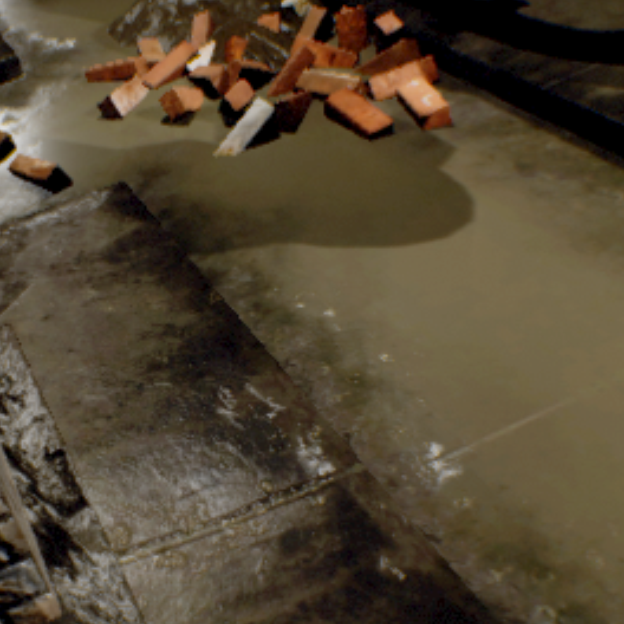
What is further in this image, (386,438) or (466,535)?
(386,438)

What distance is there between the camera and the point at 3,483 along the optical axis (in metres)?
0.96

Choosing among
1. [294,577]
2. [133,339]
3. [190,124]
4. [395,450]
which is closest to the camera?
[294,577]

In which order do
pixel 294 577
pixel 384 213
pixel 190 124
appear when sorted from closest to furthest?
pixel 294 577
pixel 384 213
pixel 190 124

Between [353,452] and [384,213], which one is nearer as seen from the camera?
[353,452]

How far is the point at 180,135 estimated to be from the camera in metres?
3.50

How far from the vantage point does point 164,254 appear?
257 centimetres

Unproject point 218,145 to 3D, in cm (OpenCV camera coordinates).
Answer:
(-44, -72, 341)

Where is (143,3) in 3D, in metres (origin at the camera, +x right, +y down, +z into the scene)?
(-1.03, -1.79, 4.50)

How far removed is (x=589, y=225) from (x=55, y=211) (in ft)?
6.20

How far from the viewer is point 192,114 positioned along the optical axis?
3.65 m

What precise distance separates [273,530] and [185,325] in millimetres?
790

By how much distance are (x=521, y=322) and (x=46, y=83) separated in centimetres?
291

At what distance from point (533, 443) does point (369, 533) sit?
59 centimetres

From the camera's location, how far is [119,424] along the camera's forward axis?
192 centimetres

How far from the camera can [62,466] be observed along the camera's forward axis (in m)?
1.28

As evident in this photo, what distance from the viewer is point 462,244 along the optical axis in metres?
2.77

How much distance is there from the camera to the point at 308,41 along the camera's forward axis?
392 centimetres

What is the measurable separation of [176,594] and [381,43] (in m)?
3.08

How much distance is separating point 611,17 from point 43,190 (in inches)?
100

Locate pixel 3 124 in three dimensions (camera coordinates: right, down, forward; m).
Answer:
(-1.58, -0.95, 3.71)

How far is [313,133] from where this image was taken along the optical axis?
11.3ft

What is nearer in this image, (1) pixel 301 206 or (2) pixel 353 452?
(2) pixel 353 452
